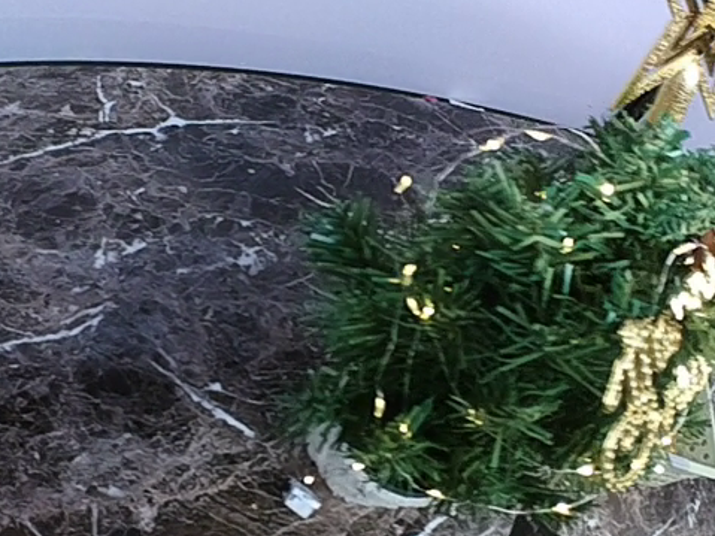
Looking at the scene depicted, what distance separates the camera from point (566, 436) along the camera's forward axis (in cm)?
15.8

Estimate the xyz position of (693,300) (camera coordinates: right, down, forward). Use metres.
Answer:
(0.104, 0.009, 0.135)

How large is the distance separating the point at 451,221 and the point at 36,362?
276 mm

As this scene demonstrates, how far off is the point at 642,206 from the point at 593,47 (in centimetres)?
70.4

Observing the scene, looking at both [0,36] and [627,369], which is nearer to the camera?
[627,369]

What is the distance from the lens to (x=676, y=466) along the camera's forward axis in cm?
36.3

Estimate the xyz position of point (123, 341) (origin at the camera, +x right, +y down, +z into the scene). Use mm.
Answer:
(-158, 49, 318)

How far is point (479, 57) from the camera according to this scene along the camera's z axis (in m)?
0.658

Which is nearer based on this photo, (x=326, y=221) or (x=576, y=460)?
(x=576, y=460)

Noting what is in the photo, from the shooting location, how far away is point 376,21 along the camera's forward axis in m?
0.562

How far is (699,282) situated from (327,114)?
463mm

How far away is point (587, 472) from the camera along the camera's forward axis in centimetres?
16.1

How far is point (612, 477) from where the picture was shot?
0.133 metres

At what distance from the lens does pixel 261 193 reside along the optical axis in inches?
17.35

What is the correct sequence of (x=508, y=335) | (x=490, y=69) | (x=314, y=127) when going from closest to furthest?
(x=508, y=335)
(x=314, y=127)
(x=490, y=69)

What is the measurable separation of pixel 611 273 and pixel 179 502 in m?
0.269

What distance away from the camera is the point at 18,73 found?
397 mm

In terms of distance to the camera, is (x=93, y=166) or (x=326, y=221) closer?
(x=326, y=221)

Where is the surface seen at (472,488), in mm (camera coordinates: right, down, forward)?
(44, 81, 176)

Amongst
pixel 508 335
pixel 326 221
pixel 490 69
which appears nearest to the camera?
pixel 508 335

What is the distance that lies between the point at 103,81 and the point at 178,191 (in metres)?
0.159

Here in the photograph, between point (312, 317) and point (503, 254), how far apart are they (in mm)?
259

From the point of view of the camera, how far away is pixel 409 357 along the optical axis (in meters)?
0.180
